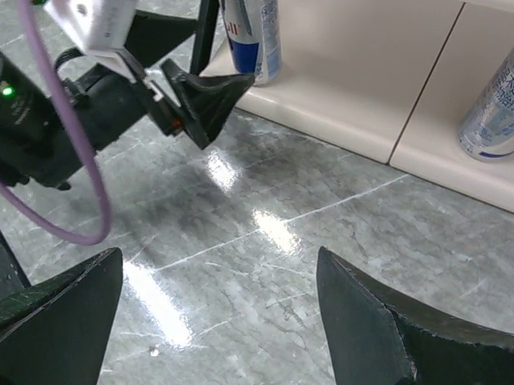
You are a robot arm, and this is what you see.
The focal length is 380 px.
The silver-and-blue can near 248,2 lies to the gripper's right.
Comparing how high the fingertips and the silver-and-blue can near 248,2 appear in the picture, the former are lower.
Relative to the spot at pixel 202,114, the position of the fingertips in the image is lower.
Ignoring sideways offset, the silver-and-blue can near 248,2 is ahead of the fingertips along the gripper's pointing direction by 10.2in.
